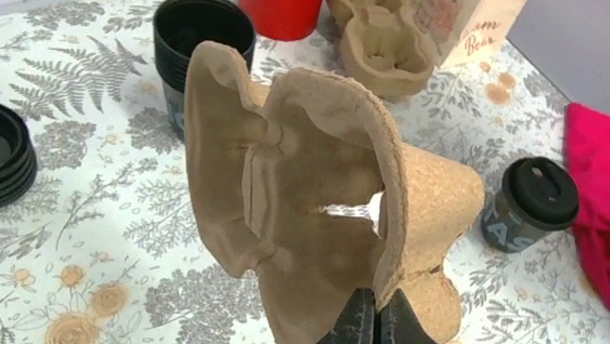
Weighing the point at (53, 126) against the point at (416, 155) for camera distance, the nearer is the point at (416, 155).
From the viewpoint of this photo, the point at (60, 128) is 59.2 cm away.
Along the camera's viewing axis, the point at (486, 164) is 68.5 cm out.
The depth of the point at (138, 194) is 56.4 cm.
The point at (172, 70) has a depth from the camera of 51.2 cm.
